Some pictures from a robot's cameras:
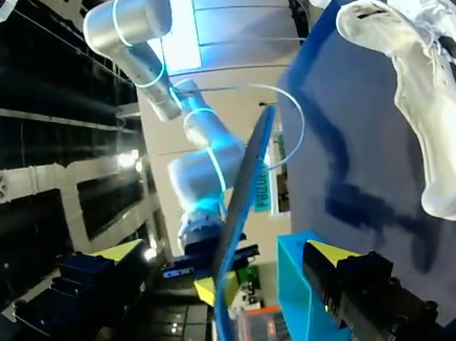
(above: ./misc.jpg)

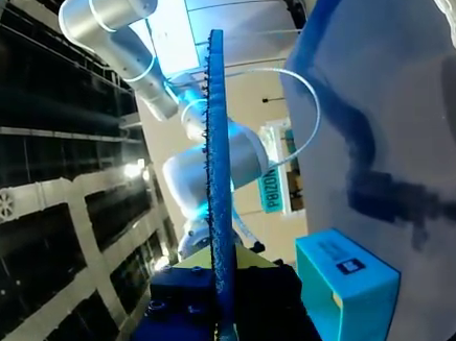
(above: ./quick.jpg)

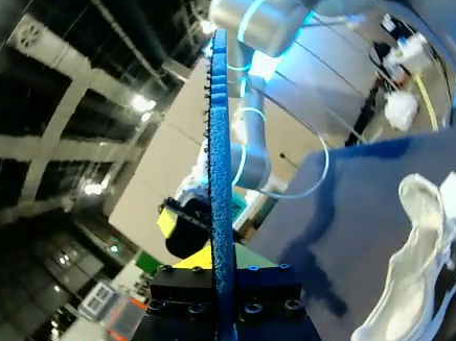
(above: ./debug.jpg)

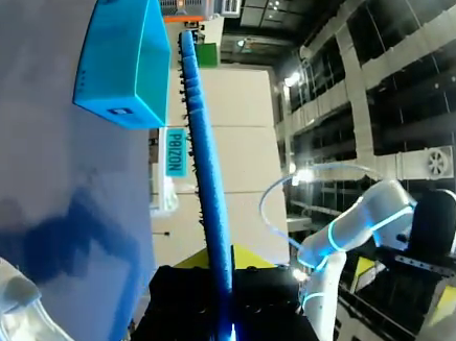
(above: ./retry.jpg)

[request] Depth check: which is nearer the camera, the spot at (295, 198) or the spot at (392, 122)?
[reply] the spot at (392, 122)
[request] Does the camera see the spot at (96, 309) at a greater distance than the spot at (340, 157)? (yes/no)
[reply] no
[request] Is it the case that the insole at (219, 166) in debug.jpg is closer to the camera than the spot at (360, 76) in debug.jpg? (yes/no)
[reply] yes
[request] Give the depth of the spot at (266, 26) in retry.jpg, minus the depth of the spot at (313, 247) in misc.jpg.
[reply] 622 centimetres
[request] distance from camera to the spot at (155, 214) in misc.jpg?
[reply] roughly 672 centimetres
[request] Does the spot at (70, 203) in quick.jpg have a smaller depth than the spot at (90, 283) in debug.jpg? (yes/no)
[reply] yes
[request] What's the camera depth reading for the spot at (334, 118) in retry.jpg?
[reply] roughly 543 centimetres
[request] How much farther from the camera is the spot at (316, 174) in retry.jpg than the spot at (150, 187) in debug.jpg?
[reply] 360 centimetres
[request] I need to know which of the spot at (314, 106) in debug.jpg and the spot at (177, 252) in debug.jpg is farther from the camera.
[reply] the spot at (314, 106) in debug.jpg
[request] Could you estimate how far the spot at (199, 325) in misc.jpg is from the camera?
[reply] roughly 556 centimetres
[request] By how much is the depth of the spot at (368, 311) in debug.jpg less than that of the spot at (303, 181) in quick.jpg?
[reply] 67 centimetres
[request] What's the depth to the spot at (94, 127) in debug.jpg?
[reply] roughly 525 centimetres
